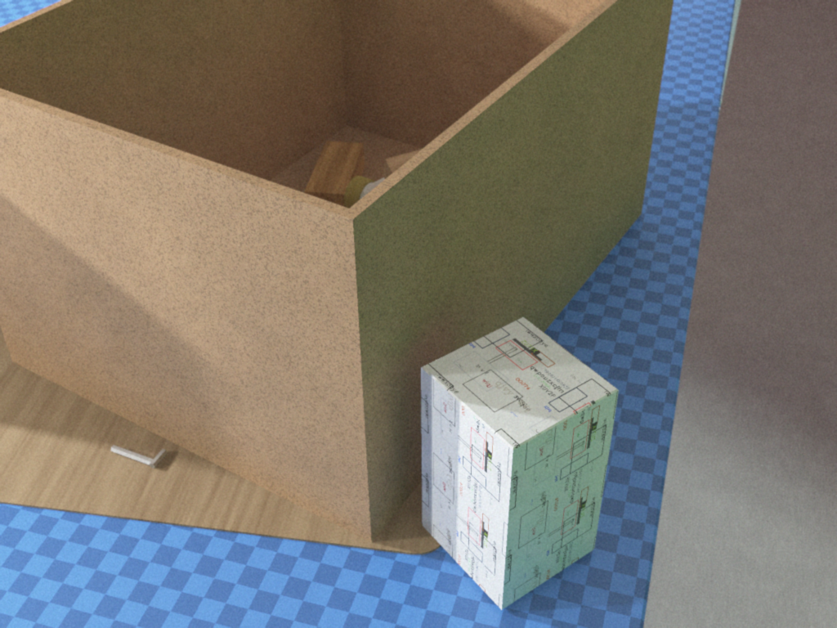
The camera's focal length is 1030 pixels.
Okay, the hex key at [140, 457] versus the spot at [198, 161]: which one's closer to the camera?
The spot at [198, 161]
how far apart the box at [514, 457] and the block at [336, 170]
Use metres.
0.44 meters
hey which is further back, the block at [336, 170] or the box at [514, 457]
The block
Less than 0.4 meters from the camera: is that where the spot at [387, 419] is? Yes or no?
No
